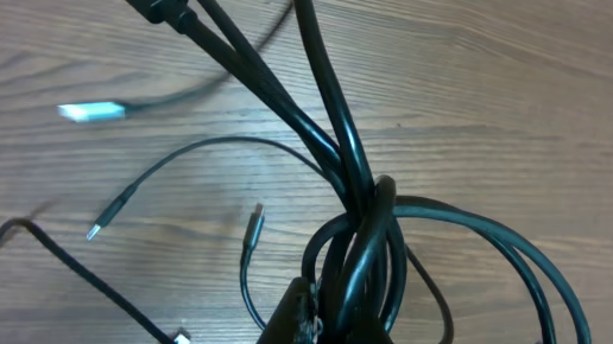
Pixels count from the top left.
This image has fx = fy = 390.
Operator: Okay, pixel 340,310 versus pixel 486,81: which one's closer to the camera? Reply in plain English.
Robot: The nearer to the camera, of pixel 340,310 and pixel 486,81, is pixel 340,310.
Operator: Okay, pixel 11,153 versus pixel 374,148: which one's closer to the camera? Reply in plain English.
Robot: The nearer to the camera, of pixel 11,153 and pixel 374,148, is pixel 11,153.
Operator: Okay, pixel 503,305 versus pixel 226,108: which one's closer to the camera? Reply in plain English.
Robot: The nearer to the camera, of pixel 503,305 and pixel 226,108, is pixel 226,108.
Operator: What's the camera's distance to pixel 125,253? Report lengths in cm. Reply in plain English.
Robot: From the viewpoint of this photo, pixel 125,253 is 32.4 centimetres away.
